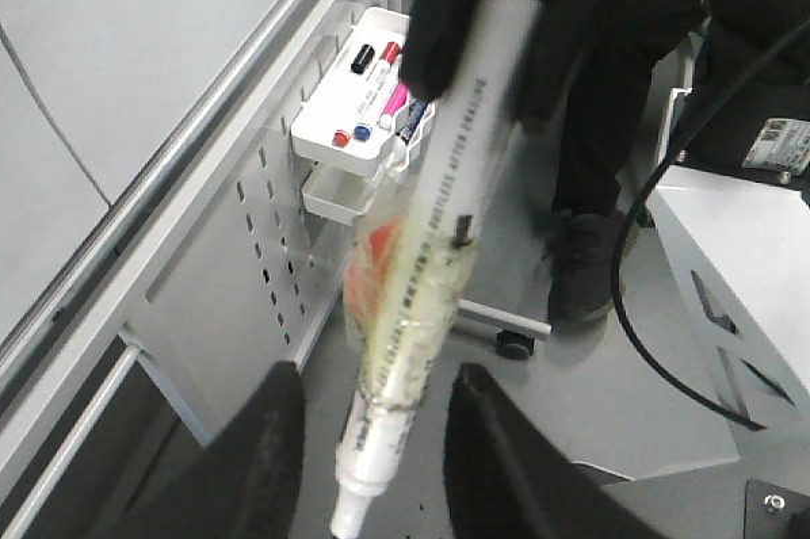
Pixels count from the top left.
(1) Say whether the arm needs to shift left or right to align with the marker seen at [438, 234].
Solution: Right.
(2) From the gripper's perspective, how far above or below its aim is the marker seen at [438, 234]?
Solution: Up: 1.0 inches.
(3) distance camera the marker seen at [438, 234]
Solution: 5.0 inches.
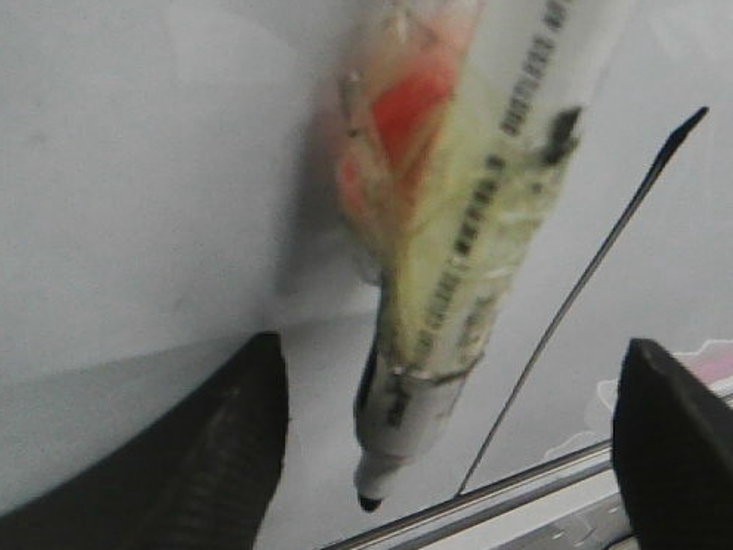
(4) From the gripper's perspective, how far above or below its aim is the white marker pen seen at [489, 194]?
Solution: Up: 1.6 inches.
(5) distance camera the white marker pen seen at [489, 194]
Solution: 3.4 inches.
